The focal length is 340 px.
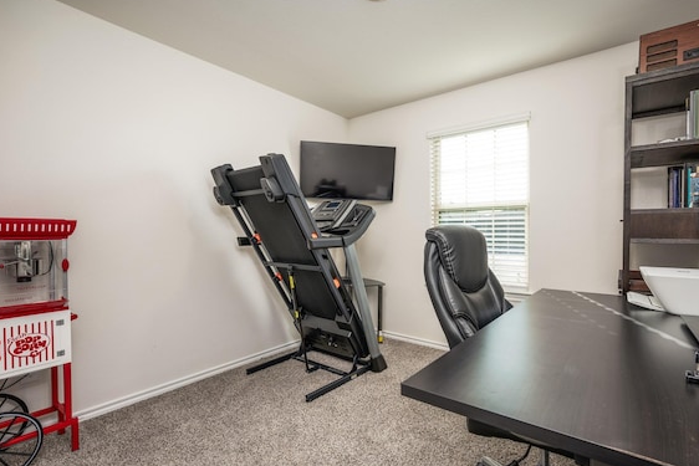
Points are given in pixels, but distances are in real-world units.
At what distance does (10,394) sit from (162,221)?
4.19ft

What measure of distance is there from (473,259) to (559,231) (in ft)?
5.28

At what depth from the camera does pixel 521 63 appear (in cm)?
279

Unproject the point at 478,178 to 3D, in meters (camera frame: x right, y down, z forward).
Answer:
(1.26, -0.53, 3.26)

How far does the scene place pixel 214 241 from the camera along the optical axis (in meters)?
2.91

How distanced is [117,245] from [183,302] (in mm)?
637

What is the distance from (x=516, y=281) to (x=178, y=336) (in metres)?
2.88

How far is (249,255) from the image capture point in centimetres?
315

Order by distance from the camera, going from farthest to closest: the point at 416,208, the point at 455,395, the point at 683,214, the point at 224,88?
the point at 416,208, the point at 224,88, the point at 683,214, the point at 455,395

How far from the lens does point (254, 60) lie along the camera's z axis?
2812mm

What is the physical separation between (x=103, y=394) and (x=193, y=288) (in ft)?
2.83

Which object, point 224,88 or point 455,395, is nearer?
point 455,395

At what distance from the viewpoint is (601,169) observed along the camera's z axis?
2561 mm

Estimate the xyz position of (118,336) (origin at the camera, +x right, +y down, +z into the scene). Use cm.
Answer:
(-156, 70, 235)

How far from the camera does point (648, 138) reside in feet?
7.85

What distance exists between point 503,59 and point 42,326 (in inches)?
139

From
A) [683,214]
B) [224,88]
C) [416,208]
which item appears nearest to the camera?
[683,214]

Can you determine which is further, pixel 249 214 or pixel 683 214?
pixel 249 214

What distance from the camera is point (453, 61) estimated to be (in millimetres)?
2772

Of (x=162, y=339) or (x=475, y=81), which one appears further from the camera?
(x=475, y=81)

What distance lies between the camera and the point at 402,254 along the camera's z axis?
3.71 meters

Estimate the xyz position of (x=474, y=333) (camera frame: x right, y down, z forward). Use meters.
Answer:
(0.49, 0.40, 1.31)

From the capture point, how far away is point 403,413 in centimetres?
218
